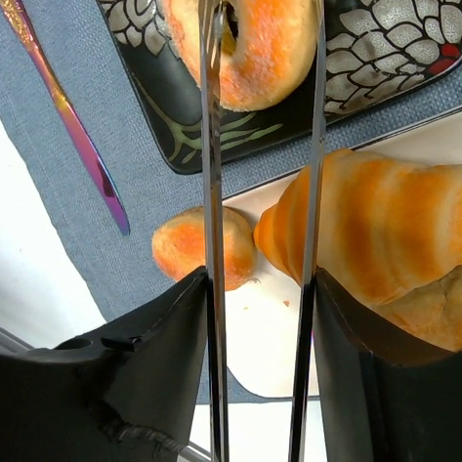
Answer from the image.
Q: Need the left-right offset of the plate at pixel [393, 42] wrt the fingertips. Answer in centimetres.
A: right 6.4 centimetres
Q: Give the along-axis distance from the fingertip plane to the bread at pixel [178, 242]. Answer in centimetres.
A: 6.0 centimetres
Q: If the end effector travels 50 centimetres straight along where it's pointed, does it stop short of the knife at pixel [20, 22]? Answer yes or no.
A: no
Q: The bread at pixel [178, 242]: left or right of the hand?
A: left
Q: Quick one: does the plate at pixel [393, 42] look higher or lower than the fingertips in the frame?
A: higher
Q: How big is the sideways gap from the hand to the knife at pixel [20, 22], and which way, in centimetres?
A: left 19.4 centimetres
